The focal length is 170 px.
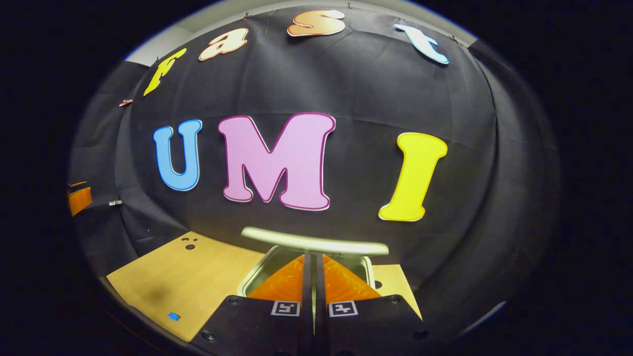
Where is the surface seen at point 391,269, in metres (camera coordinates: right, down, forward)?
(0.317, 0.430, 0.545)

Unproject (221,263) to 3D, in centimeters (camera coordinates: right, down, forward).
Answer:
(-40.1, 40.2, 52.6)

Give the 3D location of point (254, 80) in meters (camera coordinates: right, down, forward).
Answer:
(-0.184, -0.339, 0.393)

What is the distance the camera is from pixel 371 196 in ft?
1.48

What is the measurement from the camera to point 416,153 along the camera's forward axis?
38.5 centimetres

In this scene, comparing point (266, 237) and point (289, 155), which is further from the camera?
point (289, 155)

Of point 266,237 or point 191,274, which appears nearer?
point 266,237

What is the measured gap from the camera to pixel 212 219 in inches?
22.91

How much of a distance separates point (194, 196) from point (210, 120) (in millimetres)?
348

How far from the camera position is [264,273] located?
25.3 cm

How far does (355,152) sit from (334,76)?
0.25 meters

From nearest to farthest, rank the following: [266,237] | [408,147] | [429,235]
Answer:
[266,237]
[408,147]
[429,235]

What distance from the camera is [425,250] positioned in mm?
486

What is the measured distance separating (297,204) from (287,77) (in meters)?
0.43

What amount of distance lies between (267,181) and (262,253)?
16.59 inches

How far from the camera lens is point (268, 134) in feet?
1.43

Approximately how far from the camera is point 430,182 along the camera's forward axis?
1.328ft

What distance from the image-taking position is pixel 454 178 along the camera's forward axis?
15.05 inches

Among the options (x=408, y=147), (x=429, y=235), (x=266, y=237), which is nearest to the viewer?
(x=266, y=237)

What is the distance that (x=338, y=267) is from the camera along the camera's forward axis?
111 millimetres

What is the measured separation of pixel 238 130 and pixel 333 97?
291 millimetres

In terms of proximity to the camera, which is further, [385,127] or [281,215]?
[281,215]

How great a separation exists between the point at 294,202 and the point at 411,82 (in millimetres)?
536
